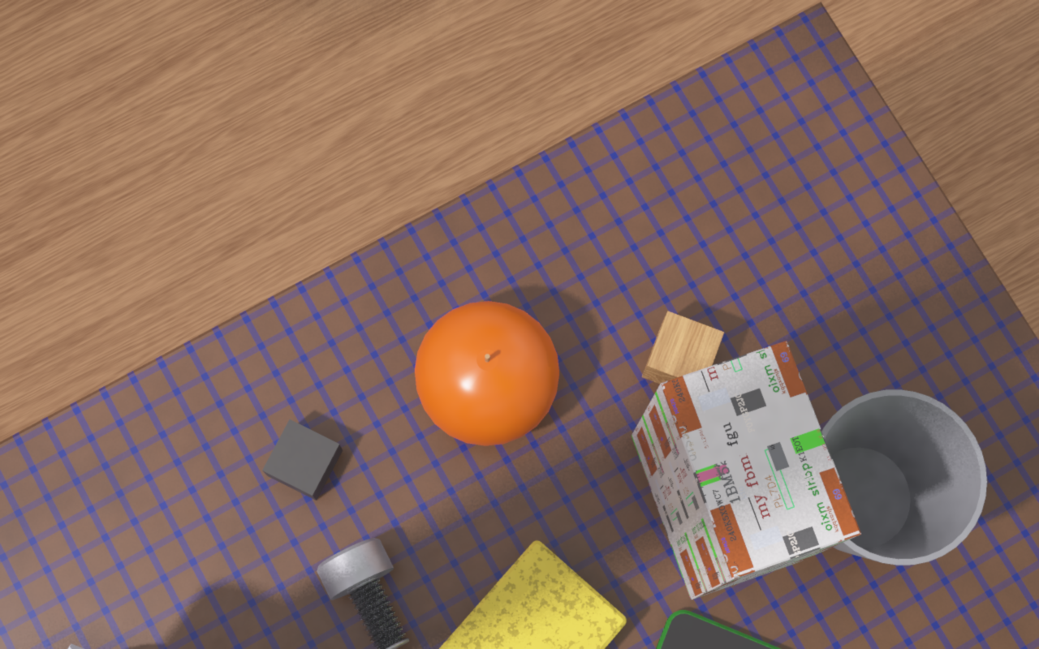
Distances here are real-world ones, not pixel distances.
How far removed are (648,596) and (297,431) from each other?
0.21m

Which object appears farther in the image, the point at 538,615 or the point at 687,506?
the point at 538,615

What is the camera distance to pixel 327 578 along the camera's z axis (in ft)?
2.99

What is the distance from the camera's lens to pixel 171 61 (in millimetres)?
2002

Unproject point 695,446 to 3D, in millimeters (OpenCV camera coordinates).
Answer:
(82, 57, 797)

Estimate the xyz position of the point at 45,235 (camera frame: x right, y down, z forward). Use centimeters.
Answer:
(-54.4, -10.2, 195.3)

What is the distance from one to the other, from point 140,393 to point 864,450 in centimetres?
41.1

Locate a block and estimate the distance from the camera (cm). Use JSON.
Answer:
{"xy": [303, 459], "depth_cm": 93.2}

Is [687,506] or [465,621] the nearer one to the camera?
[687,506]

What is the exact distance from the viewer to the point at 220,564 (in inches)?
37.11

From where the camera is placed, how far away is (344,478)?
955 mm

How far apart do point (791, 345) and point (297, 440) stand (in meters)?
0.29

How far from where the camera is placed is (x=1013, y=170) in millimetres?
1996

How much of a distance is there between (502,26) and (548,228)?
1.07m

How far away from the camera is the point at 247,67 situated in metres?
2.00

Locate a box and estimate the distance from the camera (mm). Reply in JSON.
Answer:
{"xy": [741, 470], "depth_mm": 795}

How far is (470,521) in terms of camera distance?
0.95m

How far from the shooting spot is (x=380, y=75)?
6.575 ft

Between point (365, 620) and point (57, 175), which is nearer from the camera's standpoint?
point (365, 620)
